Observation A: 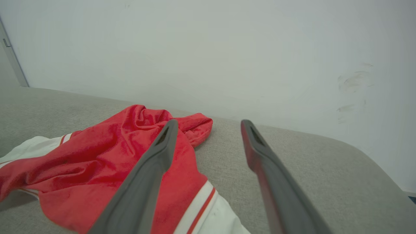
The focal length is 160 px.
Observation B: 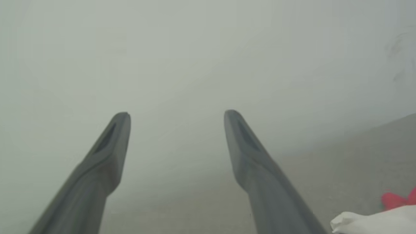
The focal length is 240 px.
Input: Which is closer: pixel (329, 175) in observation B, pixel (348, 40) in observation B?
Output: Pixel (329, 175) in observation B
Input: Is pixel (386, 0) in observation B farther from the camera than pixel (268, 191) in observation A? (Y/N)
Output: Y
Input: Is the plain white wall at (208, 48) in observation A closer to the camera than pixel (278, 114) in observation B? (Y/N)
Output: Y
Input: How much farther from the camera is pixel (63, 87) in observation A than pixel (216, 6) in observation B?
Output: 21.3 cm
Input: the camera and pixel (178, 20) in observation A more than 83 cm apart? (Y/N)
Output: N
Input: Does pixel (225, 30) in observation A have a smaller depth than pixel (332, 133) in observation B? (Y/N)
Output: Y
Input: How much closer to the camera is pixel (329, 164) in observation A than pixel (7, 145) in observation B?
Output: 20.4 cm
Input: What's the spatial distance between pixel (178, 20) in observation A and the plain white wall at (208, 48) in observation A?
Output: About 12.7 cm
